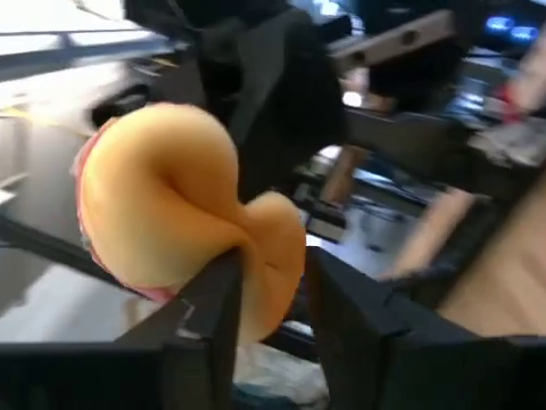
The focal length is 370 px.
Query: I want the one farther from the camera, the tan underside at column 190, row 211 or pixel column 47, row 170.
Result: Pixel column 47, row 170.
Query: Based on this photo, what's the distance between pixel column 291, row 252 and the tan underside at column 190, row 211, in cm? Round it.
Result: About 4 cm.
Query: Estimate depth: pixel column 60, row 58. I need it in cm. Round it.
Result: About 181 cm.
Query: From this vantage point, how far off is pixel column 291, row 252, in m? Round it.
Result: About 0.12 m.
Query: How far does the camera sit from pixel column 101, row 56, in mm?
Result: About 2205 mm.
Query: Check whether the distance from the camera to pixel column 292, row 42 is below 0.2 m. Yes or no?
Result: Yes.
